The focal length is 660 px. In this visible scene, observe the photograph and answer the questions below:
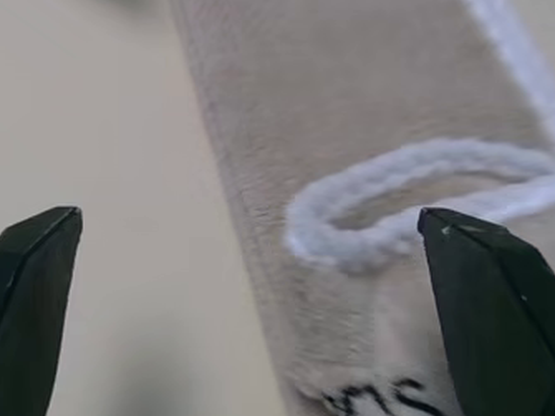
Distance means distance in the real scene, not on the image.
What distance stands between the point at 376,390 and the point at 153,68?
0.401ft

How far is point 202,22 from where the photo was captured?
224 mm

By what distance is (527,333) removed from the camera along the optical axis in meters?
0.091

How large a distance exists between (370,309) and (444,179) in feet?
0.192

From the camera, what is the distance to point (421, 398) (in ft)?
0.485

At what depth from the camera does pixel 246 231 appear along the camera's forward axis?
0.189 meters

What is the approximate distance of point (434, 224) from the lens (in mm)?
125

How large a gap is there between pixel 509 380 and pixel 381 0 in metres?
0.179

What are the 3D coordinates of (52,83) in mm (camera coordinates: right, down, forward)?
(-72, -39, 200)

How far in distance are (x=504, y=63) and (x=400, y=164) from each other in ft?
0.236

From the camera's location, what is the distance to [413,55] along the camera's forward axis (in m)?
0.234

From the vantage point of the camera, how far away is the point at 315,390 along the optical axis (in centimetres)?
15.9

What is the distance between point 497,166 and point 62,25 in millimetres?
147

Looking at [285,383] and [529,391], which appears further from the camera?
[285,383]

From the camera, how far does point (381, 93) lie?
0.730 feet

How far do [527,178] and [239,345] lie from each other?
0.102m

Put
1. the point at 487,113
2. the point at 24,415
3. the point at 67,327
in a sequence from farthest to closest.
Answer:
the point at 487,113
the point at 67,327
the point at 24,415

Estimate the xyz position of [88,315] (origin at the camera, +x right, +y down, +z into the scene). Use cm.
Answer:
(-4.9, 2.8, 16.7)

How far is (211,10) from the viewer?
0.745ft

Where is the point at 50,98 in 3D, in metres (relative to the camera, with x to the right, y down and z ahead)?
(-0.071, -0.034, 0.197)

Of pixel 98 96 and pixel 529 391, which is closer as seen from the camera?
pixel 529 391

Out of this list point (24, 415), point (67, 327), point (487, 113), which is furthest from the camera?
point (487, 113)
